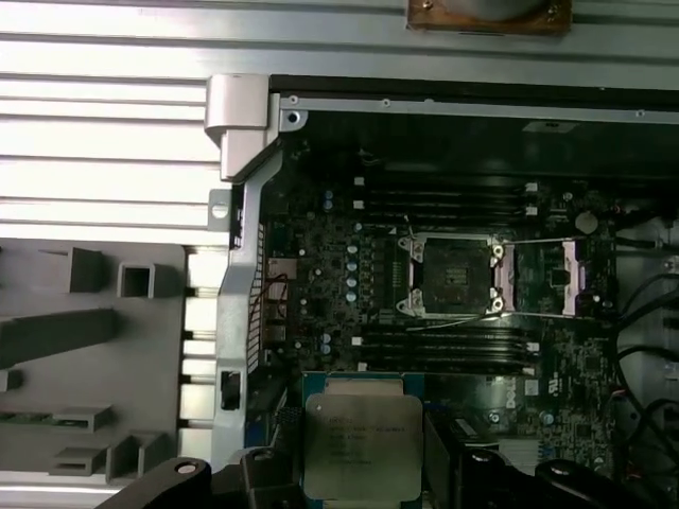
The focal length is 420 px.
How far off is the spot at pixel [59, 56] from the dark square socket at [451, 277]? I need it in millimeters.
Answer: 425 millimeters
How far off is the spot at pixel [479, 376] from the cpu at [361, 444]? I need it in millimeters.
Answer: 243 millimeters
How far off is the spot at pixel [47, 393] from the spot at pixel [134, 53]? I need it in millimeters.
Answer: 328 millimeters
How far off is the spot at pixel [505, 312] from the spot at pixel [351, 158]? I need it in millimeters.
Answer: 185 millimeters
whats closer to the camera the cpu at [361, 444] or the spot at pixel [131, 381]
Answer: the cpu at [361, 444]
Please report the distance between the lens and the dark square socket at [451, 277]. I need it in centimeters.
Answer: 37 centimeters
